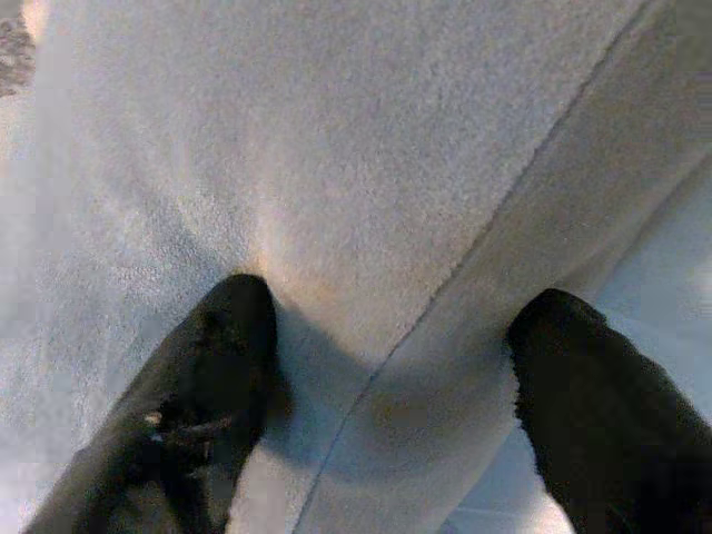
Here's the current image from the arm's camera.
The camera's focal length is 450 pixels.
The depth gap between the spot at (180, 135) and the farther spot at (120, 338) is 20 mm.
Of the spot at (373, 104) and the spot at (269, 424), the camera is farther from the spot at (269, 424).
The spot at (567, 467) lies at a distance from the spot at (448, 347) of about 26 mm.
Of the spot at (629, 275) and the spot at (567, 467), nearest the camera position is the spot at (567, 467).
